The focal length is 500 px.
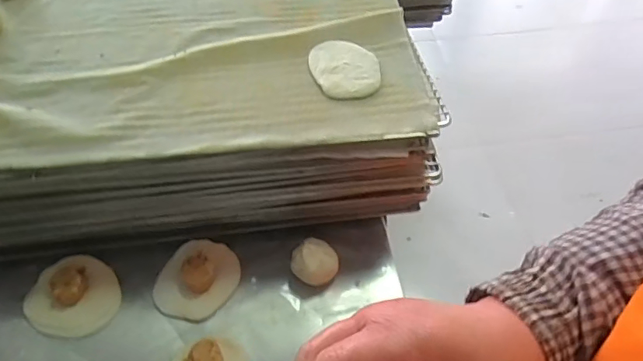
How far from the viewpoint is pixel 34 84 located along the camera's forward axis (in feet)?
1.95

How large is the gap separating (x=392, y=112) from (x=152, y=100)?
0.886 ft

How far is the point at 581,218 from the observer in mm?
1536

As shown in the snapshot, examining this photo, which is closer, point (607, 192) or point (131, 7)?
point (131, 7)

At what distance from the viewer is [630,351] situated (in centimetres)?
23.5

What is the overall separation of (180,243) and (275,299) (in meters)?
0.14

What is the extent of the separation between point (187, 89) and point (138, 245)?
0.667ft

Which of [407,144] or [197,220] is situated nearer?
[407,144]

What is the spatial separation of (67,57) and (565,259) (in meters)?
0.60

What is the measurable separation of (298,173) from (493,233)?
3.749ft

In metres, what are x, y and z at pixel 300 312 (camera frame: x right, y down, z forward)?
(-0.024, 0.152, 0.580)

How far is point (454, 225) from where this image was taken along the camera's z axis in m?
1.54

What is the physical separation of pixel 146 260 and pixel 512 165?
1342 mm

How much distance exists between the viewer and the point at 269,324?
0.57 metres

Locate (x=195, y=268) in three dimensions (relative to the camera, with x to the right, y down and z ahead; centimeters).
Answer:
(-14.6, 10.2, 58.0)

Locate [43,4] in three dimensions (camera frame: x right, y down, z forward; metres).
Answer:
(-0.392, -0.248, 0.707)

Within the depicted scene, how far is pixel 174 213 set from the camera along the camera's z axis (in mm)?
591

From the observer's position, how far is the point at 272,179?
0.56 m

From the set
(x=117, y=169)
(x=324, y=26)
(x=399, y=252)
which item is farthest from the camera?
(x=399, y=252)

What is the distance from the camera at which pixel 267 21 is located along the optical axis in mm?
671

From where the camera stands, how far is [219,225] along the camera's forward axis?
0.61 m

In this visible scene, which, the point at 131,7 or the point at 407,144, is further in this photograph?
the point at 131,7

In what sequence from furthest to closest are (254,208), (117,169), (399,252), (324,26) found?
(399,252)
(324,26)
(254,208)
(117,169)
